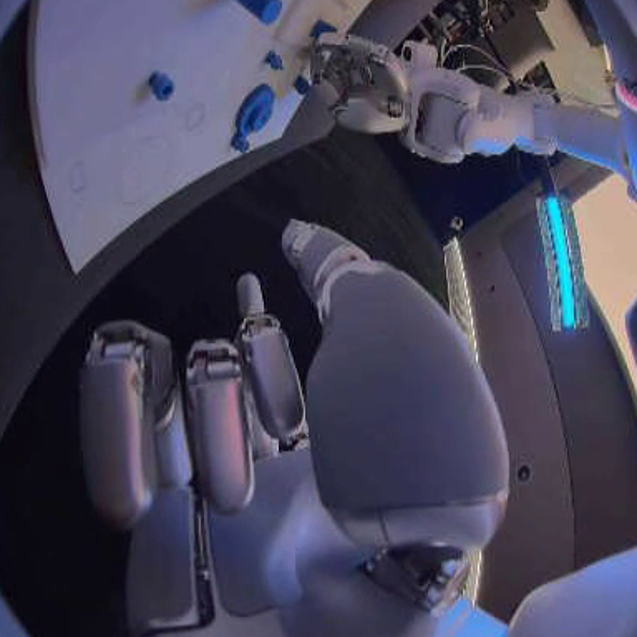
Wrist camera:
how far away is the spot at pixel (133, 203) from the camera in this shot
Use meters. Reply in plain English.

The spot at pixel (133, 203) sits about 0.167 m away.

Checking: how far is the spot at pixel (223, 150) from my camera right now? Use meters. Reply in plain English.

Somewhere near 0.258 m.

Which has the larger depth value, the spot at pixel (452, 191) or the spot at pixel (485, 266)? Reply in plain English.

Farther: the spot at pixel (452, 191)

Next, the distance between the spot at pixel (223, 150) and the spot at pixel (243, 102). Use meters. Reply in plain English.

I get 0.065 m.

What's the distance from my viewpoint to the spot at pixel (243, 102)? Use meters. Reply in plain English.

The spot at pixel (243, 102) sits about 0.212 m away.

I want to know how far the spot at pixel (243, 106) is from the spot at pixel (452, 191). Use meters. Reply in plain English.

Close to 2.754 m.

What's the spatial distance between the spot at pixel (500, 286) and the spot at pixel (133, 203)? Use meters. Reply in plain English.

Straight line: 2.270 m.

